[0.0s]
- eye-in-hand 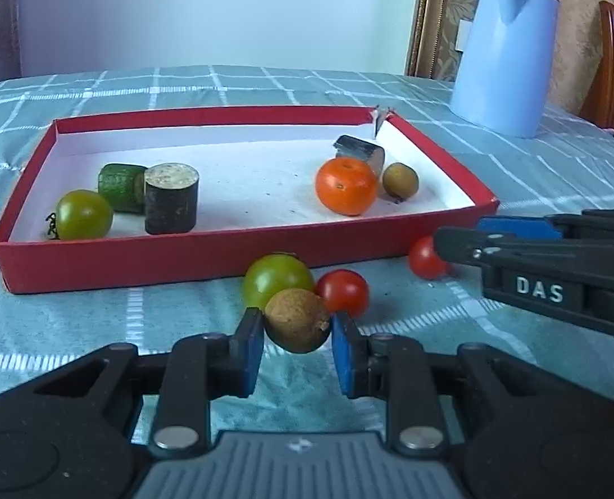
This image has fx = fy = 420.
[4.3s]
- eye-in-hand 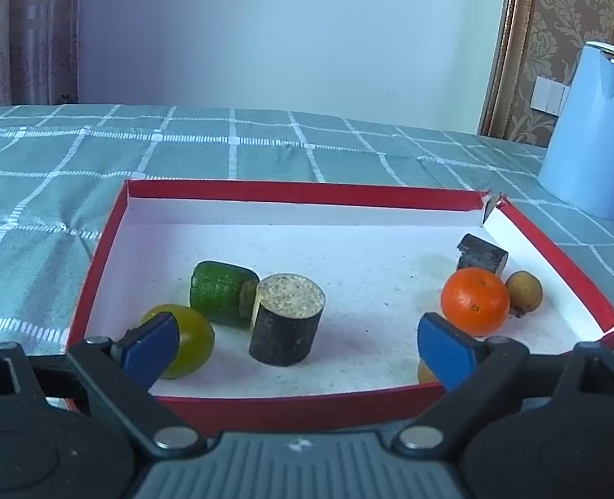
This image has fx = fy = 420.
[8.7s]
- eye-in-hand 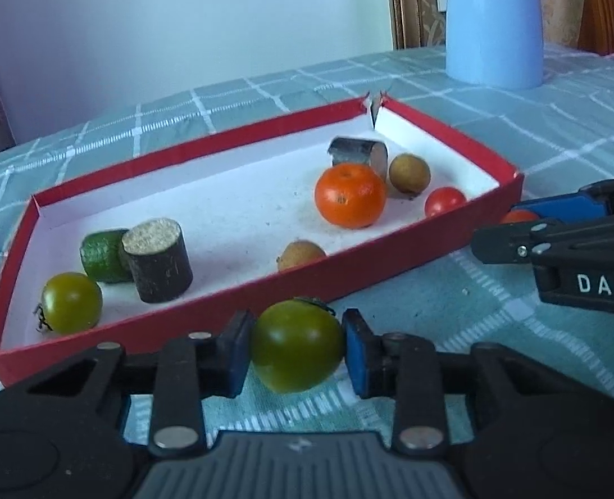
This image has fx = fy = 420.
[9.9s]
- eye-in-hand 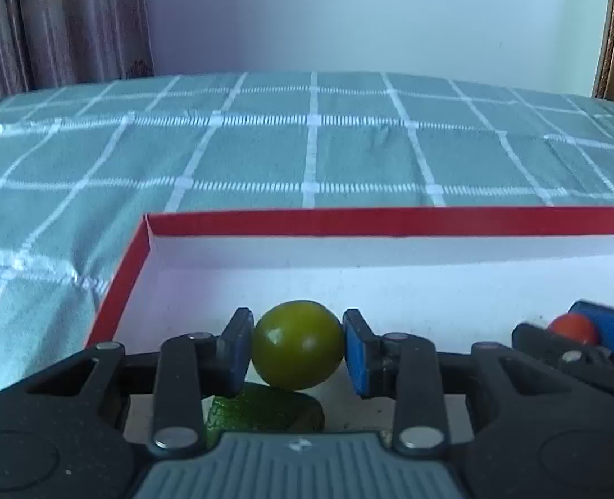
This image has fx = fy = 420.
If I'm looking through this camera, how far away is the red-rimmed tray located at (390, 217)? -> Roughly 21.1 cm.
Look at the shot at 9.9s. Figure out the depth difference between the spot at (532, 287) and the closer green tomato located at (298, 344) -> Roughly 7.4 cm.
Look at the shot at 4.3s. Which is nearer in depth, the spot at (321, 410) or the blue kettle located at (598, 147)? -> The spot at (321, 410).
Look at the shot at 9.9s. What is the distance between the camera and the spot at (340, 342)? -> Roughly 14.0 cm.
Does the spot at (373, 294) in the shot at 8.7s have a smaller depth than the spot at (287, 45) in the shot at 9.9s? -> Yes.
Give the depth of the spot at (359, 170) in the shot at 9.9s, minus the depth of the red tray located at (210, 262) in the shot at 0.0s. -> 9.6 cm.
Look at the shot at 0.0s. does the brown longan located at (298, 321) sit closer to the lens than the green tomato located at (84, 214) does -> Yes.
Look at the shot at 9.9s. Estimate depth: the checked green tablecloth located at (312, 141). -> Roughly 34.4 cm.
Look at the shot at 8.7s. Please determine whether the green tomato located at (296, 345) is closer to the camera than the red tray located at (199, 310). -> Yes.
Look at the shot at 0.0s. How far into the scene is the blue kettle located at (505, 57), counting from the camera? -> Roughly 49.7 cm.
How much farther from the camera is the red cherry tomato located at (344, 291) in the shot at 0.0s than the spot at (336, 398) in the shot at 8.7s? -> 3.2 cm.
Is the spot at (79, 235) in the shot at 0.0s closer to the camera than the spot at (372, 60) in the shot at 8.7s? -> Yes.
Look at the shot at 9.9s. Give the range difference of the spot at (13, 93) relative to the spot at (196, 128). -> Roughly 30.9 cm.
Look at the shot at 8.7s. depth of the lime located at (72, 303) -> Roughly 19.1 cm.
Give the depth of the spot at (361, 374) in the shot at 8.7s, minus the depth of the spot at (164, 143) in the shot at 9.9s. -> -23.4 cm.
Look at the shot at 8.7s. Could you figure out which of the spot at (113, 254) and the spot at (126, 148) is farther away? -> The spot at (126, 148).
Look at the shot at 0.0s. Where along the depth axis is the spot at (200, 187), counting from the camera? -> Roughly 29.9 cm.
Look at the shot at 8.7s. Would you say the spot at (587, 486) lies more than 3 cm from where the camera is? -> Yes.
